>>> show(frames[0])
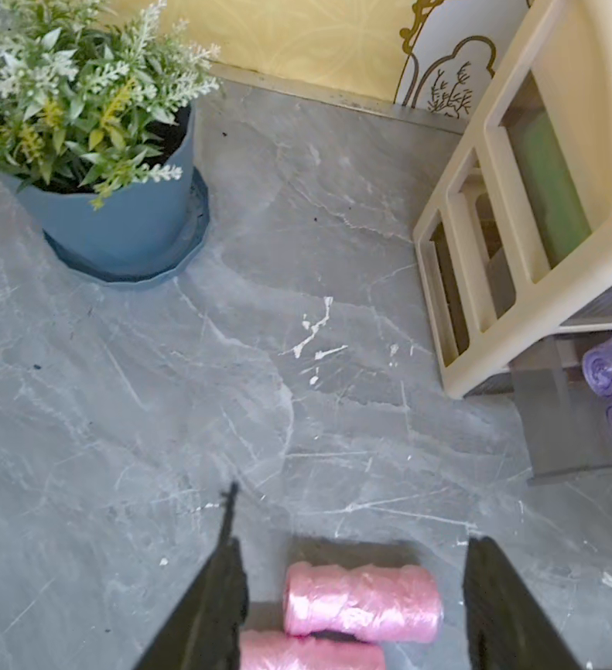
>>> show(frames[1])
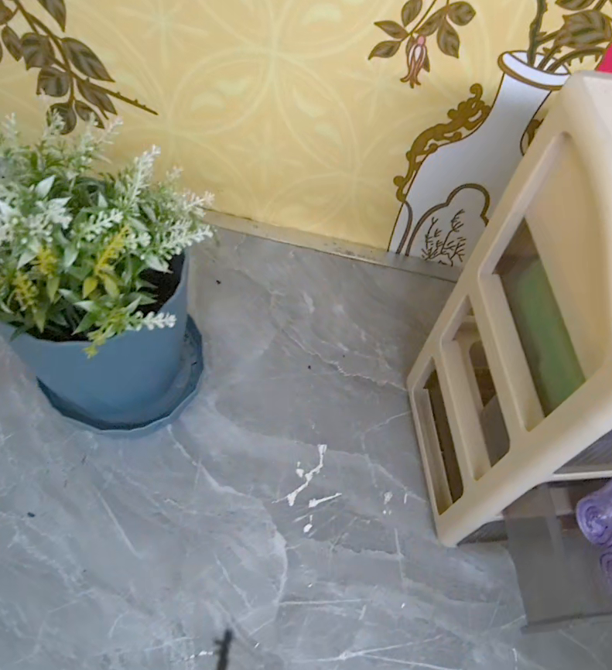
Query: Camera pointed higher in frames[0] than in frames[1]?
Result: no
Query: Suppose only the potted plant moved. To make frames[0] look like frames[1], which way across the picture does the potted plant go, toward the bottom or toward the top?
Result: toward the bottom
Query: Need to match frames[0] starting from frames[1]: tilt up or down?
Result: down
